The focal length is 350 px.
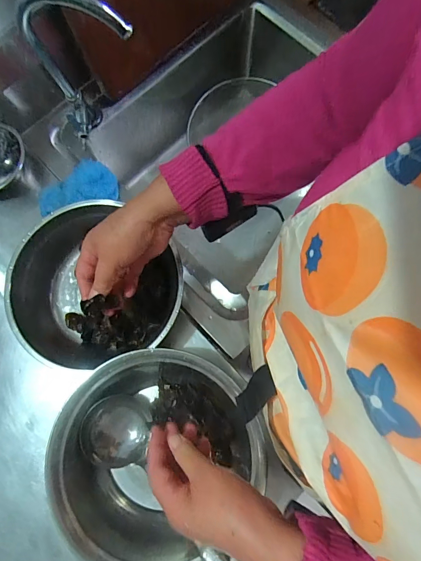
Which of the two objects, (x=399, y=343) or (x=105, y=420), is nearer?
(x=399, y=343)

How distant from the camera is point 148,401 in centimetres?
52.4

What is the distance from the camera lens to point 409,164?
0.594 feet

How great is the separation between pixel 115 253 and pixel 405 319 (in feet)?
0.94

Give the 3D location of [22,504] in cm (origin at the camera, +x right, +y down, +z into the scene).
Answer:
(-26.2, 31.3, 47.6)

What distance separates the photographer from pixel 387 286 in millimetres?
186

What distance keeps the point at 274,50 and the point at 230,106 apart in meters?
0.14

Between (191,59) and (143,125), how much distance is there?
0.16 m

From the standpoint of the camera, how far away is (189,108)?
827 mm

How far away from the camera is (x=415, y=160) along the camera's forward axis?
0.587ft

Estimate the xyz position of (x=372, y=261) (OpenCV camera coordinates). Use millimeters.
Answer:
(88, -10, 195)

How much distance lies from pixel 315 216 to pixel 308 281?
0.140ft

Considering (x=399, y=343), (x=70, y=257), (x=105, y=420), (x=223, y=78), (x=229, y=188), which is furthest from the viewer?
(x=223, y=78)

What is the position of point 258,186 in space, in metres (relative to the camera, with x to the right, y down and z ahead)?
(0.049, -0.095, 0.361)

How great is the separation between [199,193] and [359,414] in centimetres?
24.4

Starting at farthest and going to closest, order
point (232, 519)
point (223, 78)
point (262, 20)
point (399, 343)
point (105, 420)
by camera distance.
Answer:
point (223, 78) → point (262, 20) → point (105, 420) → point (232, 519) → point (399, 343)

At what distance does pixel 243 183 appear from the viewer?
1.169ft

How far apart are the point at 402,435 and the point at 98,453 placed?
0.41 meters

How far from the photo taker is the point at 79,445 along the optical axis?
0.46 m

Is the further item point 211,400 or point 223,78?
point 223,78

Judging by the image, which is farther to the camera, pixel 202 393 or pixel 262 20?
pixel 262 20

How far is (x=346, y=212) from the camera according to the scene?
8.28 inches

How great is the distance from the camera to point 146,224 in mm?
364
